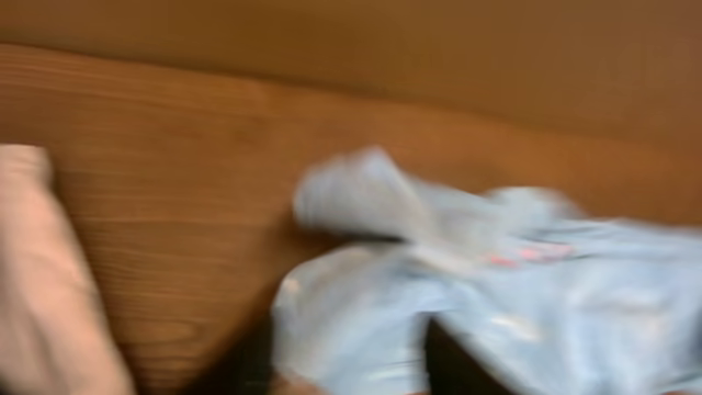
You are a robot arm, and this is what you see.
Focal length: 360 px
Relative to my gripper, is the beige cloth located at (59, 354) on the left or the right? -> left
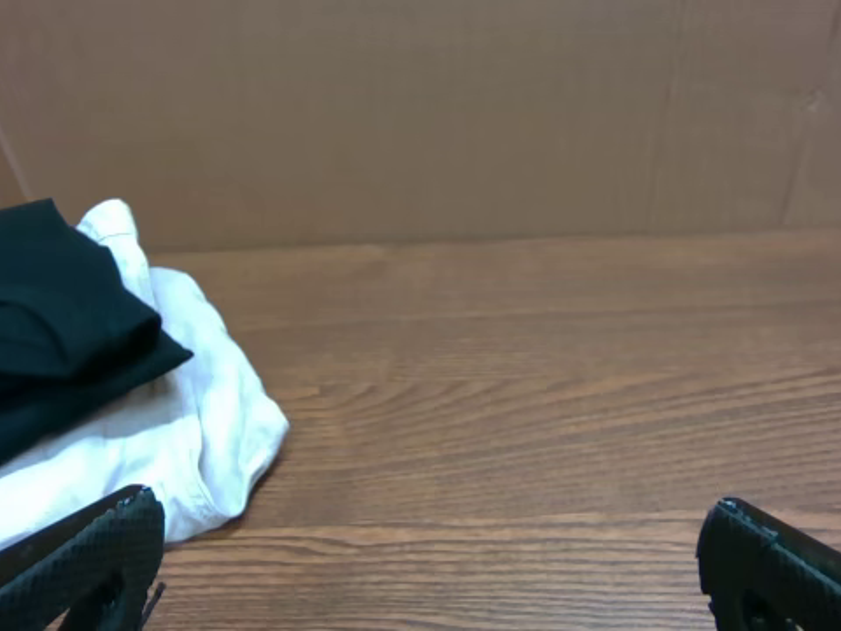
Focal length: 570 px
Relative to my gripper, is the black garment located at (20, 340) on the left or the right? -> left
